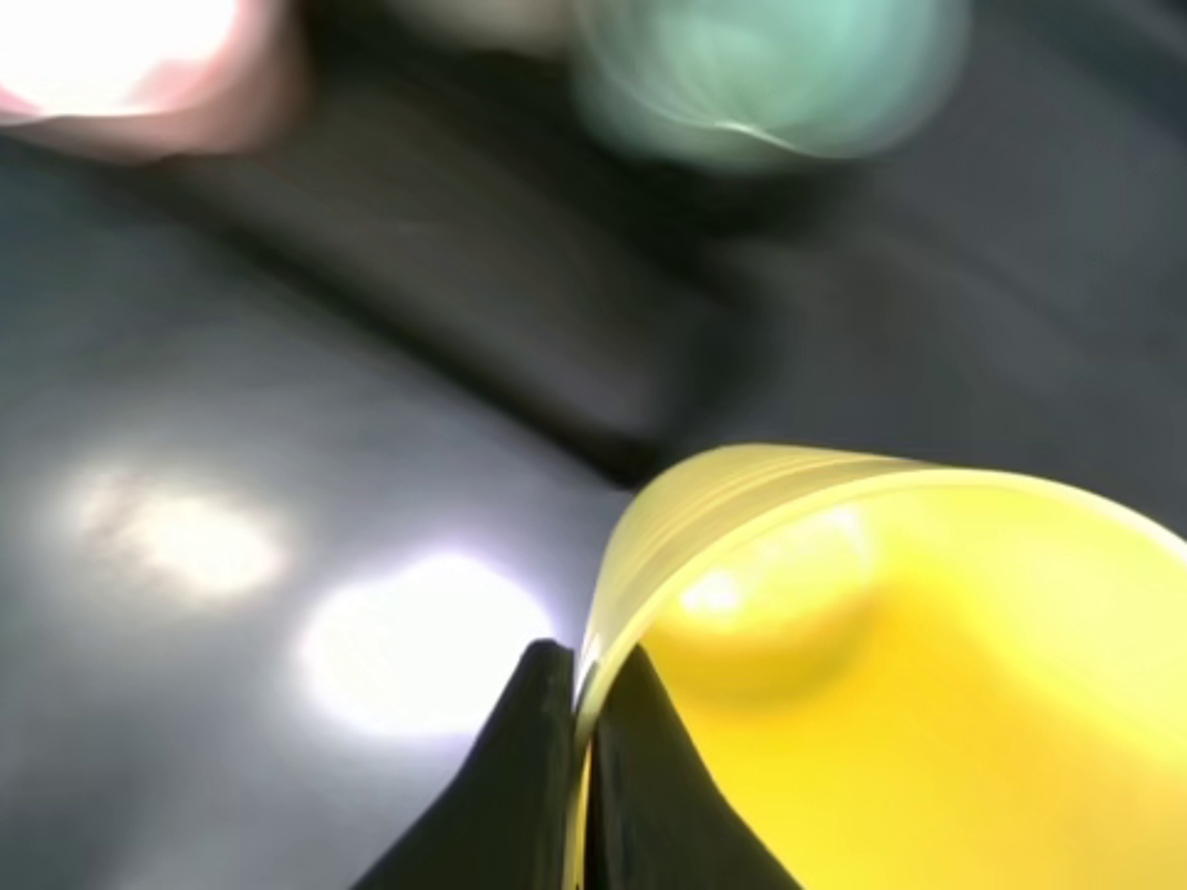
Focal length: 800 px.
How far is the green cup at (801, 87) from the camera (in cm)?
31.7
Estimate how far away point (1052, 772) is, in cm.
12.8
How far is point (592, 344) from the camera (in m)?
0.30
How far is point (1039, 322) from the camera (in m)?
0.32
